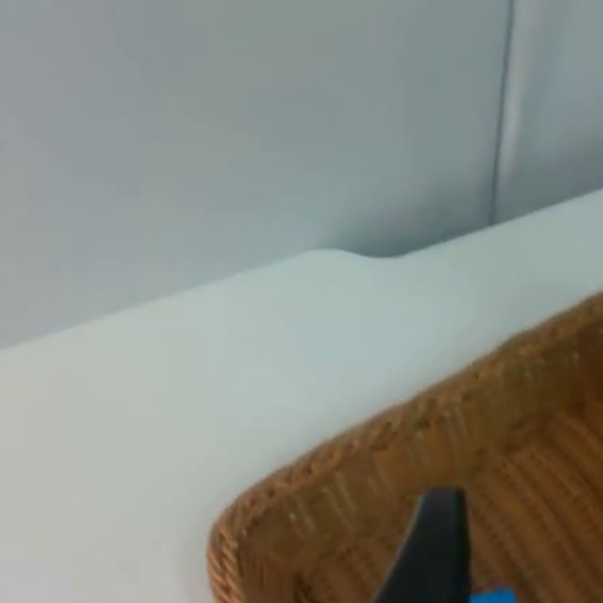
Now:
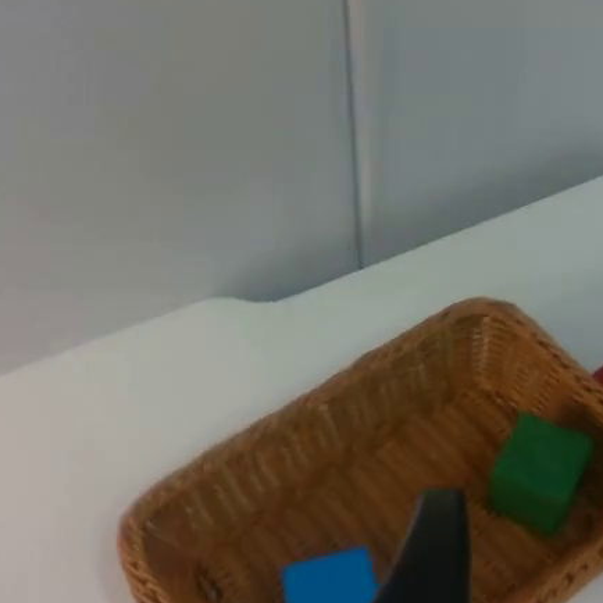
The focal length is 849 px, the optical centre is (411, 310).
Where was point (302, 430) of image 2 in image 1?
[430, 428]
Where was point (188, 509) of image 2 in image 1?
[291, 516]
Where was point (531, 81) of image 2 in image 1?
out of view
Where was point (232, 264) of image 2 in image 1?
[347, 212]
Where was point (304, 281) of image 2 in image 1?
[427, 234]
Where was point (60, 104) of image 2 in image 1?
[156, 5]
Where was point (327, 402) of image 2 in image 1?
[461, 396]
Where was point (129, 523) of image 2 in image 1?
[222, 532]
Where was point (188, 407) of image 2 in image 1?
[290, 381]
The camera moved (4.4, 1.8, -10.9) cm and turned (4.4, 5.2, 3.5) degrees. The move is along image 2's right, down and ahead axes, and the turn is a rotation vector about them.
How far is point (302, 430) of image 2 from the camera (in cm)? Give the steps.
Same point in image 1: (430, 428)
Lens distortion: small
Corrected for the turn = (430, 428) rotated by (-4.4, -5.2, -3.5) degrees = (362, 497)
Parallax in y = 497 - 430 = 67 px
Pixels from centre = 497 - 310 = 187 px
Depth = (focal length * move down - pixels from centre * move ahead) / parallax = (849 * 1.8 - 187 * (-10.9)) / 67 = (1528.2 - (-2038.3)) / 67 = 3566.5 / 67 = 53.2 cm
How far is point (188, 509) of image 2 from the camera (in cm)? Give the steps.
Same point in image 1: (291, 516)
Lens distortion: small
Corrected for the turn = (291, 516) rotated by (-4.4, -5.2, -3.5) degrees = (223, 600)
Parallax in y = 600 - 509 = 91 px
Pixels from centre = 600 - 310 = 290 px
Depth = (focal length * move down - pixels from centre * move ahead) / parallax = (849 * 1.8 - 290 * (-10.9)) / 91 = (1528.2 - (-3161)) / 91 = 4689.2 / 91 = 51.5 cm
